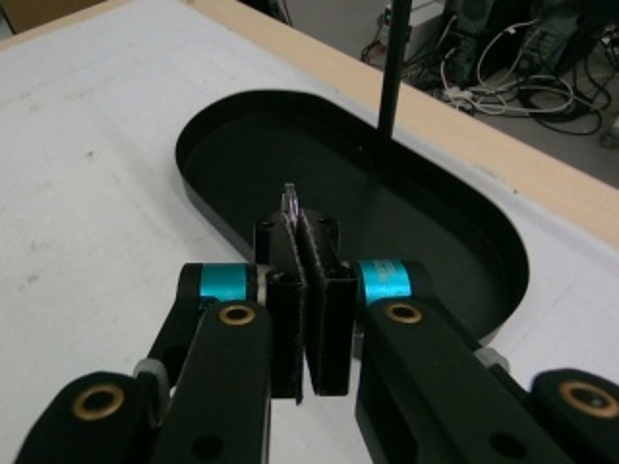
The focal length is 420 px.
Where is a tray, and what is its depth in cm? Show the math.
Location: (430, 223)
Opposite edges: (177, 141), (526, 260)
Size in the image = sqrt((526 - 177)**2 + (260 - 141)**2) = 369 px
Physical size ~ 28.6 cm
Depth = focal length * physical size / size in the image = 420 * 28.6 / 369 = 32.6 cm
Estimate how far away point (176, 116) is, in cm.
44.3
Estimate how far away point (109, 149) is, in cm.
41.9
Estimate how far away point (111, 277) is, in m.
0.322
